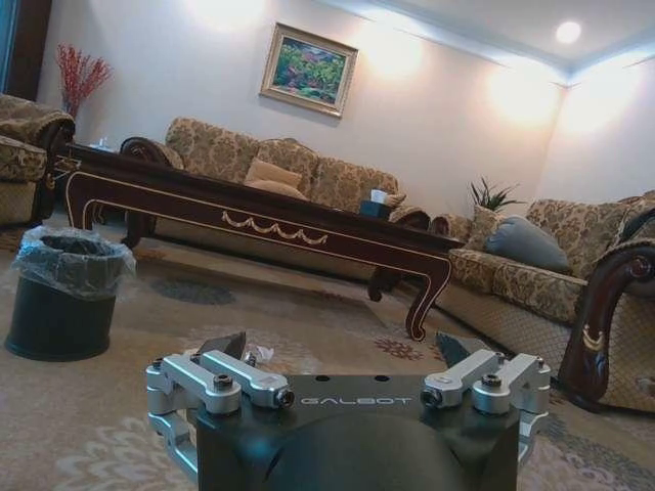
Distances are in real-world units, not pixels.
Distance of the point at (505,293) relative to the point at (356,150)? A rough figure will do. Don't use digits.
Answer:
Two hundred twenty-six centimetres.
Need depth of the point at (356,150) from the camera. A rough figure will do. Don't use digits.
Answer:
Three hundred eighty-six centimetres.
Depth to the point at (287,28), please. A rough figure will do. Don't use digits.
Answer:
Three hundred sixty centimetres.
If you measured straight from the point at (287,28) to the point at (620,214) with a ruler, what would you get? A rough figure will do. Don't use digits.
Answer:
Three hundred two centimetres.
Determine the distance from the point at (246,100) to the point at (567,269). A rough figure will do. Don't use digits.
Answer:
Two hundred ninety-one centimetres.
